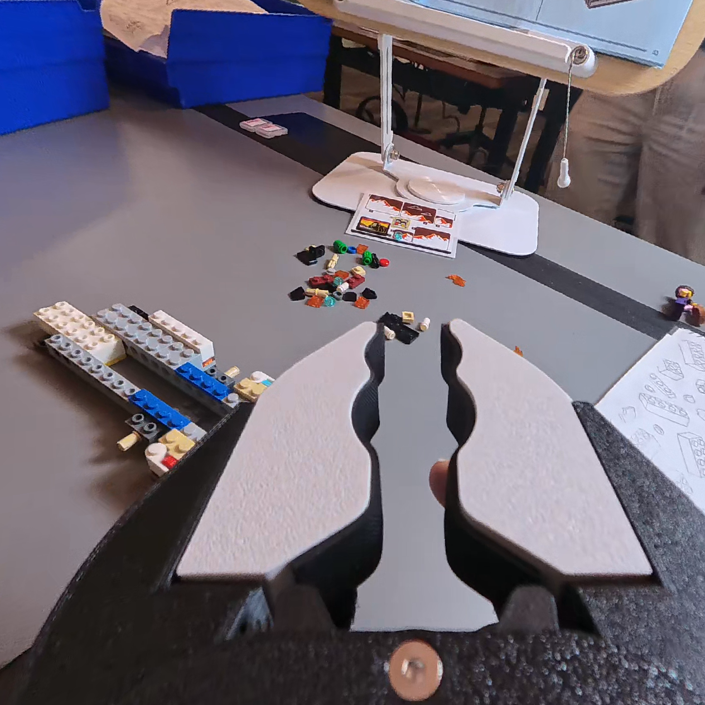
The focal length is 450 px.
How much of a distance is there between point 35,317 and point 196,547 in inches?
9.69

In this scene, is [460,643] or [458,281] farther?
[458,281]

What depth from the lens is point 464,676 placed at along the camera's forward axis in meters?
0.047

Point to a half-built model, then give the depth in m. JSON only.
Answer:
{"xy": [139, 354], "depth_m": 0.254}

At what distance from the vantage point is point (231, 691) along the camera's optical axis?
0.050m

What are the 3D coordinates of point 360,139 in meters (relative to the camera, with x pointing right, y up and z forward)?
(0.017, 0.278, 0.594)

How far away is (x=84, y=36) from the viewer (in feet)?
1.621

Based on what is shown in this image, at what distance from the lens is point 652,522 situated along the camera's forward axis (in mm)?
63

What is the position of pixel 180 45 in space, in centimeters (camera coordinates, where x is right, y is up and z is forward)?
(-18.5, 34.5, 54.1)

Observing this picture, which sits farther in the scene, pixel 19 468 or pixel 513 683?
pixel 19 468

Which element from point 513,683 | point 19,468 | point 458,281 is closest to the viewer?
point 513,683

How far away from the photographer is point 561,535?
6.4 cm

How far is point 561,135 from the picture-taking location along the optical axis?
173.3cm

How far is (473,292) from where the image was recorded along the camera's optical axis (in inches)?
13.66

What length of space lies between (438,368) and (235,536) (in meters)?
0.221

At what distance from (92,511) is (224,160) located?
38.9cm

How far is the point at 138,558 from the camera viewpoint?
0.070 m

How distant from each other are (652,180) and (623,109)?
22.1cm
